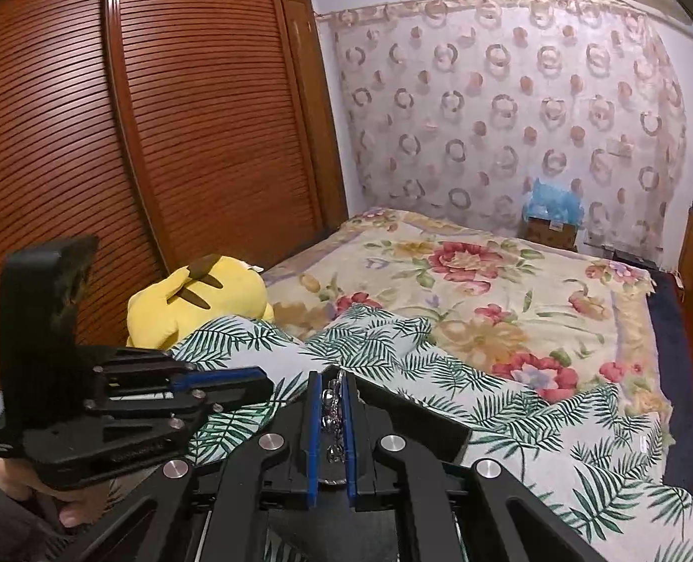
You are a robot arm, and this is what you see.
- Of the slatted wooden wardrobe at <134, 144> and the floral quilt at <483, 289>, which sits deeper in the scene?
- The floral quilt
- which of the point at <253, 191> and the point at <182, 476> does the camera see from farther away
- The point at <253, 191>
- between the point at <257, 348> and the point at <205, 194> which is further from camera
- The point at <205, 194>
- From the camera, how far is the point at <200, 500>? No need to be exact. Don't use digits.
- Six centimetres
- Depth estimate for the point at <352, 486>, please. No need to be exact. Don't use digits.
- Six centimetres
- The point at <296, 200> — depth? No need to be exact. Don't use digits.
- One hundred twenty-five centimetres
